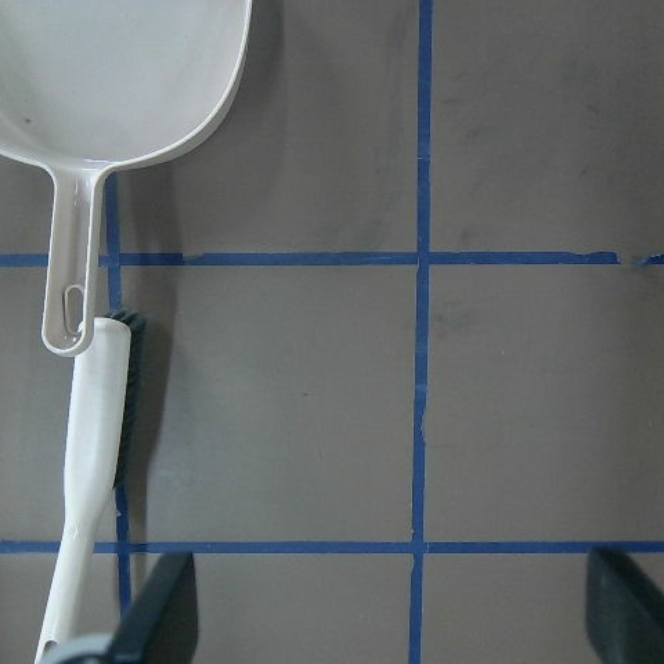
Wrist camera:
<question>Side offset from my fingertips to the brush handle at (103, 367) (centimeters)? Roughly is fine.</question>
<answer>left: 19</answer>
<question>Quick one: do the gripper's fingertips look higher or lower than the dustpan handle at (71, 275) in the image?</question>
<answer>lower</answer>
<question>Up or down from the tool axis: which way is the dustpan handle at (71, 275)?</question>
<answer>up</answer>
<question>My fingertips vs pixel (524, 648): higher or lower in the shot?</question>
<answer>higher</answer>
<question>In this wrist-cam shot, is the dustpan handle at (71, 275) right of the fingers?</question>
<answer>no</answer>
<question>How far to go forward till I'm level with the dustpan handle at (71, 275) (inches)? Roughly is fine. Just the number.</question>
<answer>11</answer>
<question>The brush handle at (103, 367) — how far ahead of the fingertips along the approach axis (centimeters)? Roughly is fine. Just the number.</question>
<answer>31</answer>
